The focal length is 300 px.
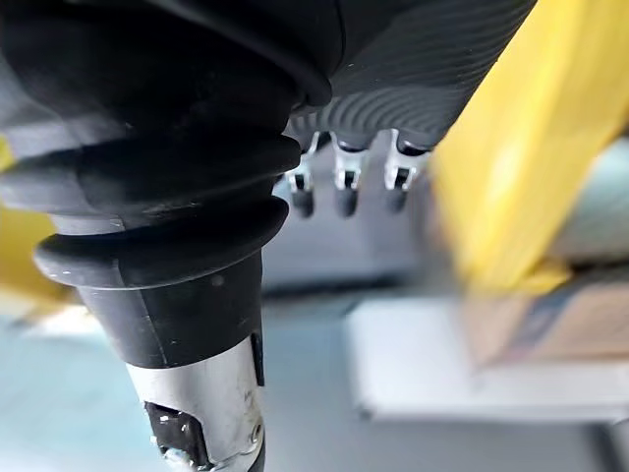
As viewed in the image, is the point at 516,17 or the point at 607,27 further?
the point at 607,27

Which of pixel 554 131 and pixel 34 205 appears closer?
pixel 34 205

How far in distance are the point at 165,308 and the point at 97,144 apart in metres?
0.036

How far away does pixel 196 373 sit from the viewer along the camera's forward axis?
74 mm

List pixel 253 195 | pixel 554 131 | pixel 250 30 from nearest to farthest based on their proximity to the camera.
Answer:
pixel 250 30, pixel 253 195, pixel 554 131

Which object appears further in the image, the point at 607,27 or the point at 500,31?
the point at 607,27

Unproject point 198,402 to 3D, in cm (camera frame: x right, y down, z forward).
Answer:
(-2.8, 4.0, 7.6)

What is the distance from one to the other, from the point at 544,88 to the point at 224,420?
0.252 meters

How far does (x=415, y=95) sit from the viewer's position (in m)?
0.089

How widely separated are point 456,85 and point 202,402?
114mm

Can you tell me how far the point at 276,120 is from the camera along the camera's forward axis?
0.061 metres

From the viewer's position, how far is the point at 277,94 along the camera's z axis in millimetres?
57

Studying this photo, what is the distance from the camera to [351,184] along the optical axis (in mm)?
169

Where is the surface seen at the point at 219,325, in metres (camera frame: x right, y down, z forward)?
(-0.021, 0.019, 0.072)

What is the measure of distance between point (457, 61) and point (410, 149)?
0.054m

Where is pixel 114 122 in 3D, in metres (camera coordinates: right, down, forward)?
(-0.028, -0.019, 0.044)

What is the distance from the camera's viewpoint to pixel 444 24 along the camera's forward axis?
0.064m

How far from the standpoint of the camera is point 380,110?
0.307ft

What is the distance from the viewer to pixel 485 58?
0.078 meters

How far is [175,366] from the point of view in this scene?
0.239 ft

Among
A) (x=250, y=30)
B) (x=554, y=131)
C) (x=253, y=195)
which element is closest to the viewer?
(x=250, y=30)

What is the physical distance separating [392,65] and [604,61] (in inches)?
7.29

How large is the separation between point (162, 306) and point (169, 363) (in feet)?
0.055
